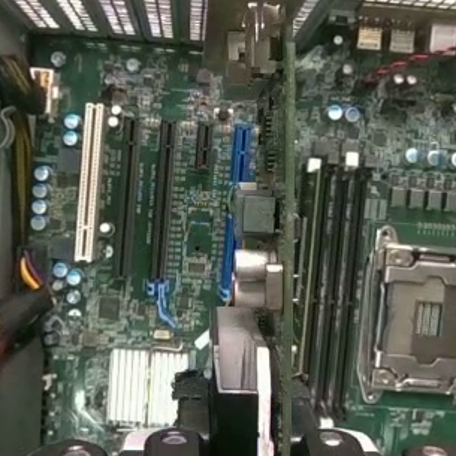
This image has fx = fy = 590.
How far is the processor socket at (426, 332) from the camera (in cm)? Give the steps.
Actual size ≈ 8.4 cm
Edge pixels: (421, 392), (434, 246)
Apparent size = √((434 - 421)² + (392 - 246)²) = 147 px
Depth = focal length × actual size / apparent size = 590 × 8.4 / 147 = 33.7 cm
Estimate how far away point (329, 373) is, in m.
0.335
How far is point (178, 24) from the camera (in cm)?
28.9
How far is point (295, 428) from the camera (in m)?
0.118
